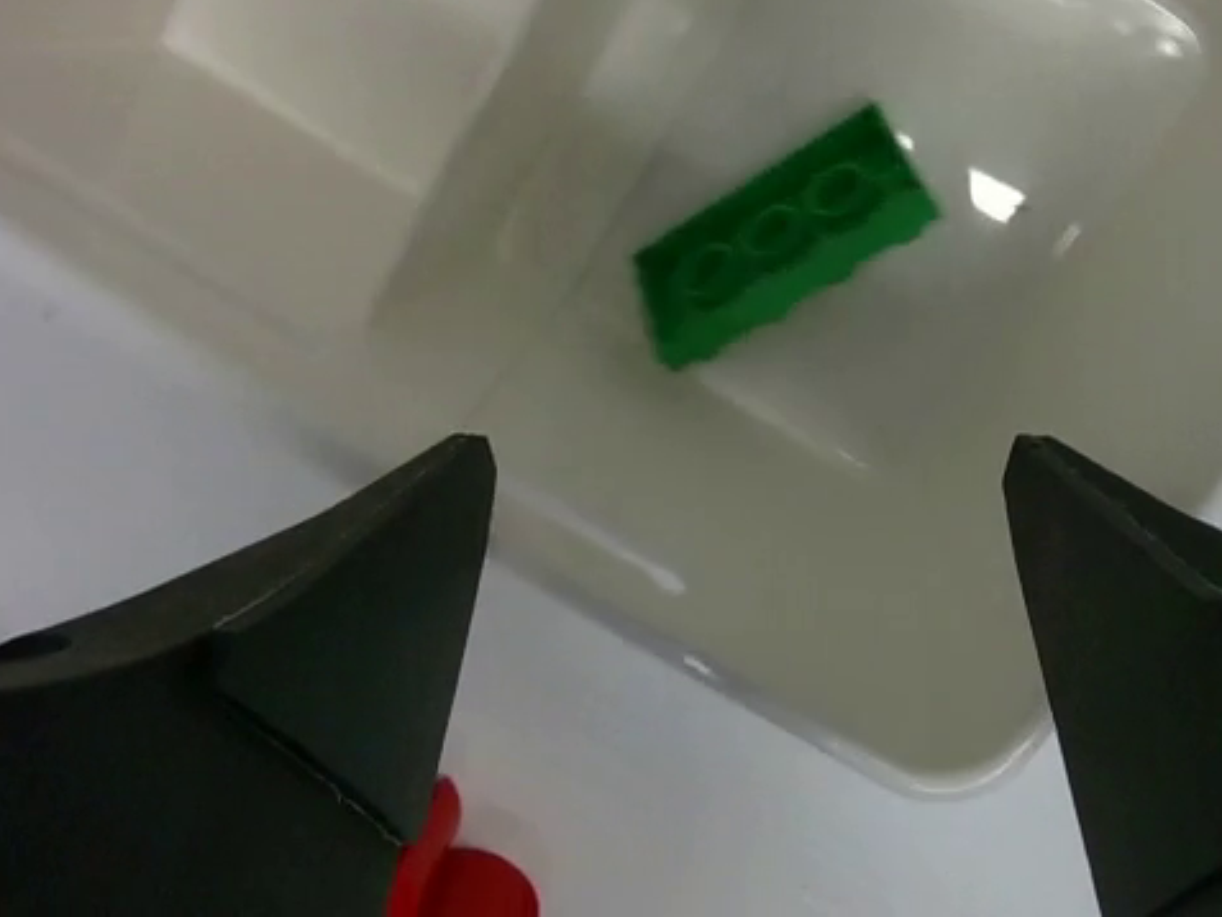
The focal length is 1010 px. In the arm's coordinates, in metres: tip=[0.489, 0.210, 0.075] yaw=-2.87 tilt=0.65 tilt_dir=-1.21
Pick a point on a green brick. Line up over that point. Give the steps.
Green brick: at (792, 231)
Going straight down, the gripper lands at: (775, 332)
Error right in the picture ≈ 0.004 m
Error up in the picture ≈ 0.026 m
Picture right, in the arm's axes = (cos(yaw), sin(yaw)) = (cos(-2.87), sin(-2.87)) = (-0.963, -0.268)
Picture up, in the arm's axes = (-sin(yaw), cos(yaw)) = (0.268, -0.963)
Move = error right × picture right + error up × picture up = 0.004 × (-0.963, -0.268) + 0.026 × (0.268, -0.963) = (0.003, -0.026) m
New position = tip + move = (0.489, 0.210) + (0.003, -0.026) = (0.492, 0.184) m
Length of the move = √(0.003² + (-0.026)²) = 0.026 m
Lined up before moving (within 0.02 m)? 0.026 ≥ 0.02, so no
